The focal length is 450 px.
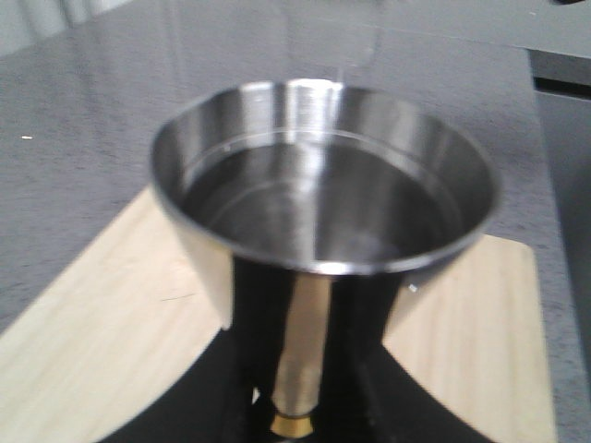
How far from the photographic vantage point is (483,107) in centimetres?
52.1

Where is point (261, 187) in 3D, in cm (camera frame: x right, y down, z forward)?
(-0.8, -0.4, 10.6)

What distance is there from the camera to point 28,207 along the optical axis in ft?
1.158

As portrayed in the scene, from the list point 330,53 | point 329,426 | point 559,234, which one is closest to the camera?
point 329,426

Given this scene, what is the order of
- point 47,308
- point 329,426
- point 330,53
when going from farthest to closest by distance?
1. point 330,53
2. point 47,308
3. point 329,426

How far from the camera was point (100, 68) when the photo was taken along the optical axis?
0.555 meters

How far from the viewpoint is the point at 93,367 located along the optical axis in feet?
0.765

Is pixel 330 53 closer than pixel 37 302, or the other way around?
pixel 37 302

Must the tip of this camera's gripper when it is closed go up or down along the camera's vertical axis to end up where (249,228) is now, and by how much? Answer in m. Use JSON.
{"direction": "up", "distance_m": 0.027}

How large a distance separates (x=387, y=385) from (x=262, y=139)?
2.25 inches

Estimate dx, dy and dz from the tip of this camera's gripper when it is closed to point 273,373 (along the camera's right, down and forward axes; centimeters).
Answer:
(-0.3, -0.4, -3.8)

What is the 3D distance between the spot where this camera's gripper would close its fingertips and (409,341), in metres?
0.155

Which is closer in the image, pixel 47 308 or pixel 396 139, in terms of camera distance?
pixel 396 139

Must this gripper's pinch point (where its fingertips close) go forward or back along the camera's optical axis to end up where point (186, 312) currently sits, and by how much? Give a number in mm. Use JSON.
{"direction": "forward", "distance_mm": 146}

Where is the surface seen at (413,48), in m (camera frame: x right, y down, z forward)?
(0.169, -0.223, 0.660)

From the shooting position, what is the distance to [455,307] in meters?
0.271

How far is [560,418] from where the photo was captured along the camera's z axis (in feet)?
0.787

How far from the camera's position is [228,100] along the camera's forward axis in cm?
9.4

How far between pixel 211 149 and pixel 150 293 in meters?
0.201

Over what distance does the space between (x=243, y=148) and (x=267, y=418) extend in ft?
0.181

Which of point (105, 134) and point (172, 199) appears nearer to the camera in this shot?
point (172, 199)

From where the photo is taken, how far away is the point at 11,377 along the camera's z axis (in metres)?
0.227

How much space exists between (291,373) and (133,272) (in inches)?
9.12

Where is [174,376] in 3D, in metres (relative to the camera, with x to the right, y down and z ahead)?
(-0.061, 0.087, 0.231)

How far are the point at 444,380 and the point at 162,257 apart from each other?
7.16 inches

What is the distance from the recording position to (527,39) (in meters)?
0.708

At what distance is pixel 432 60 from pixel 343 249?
1.908ft
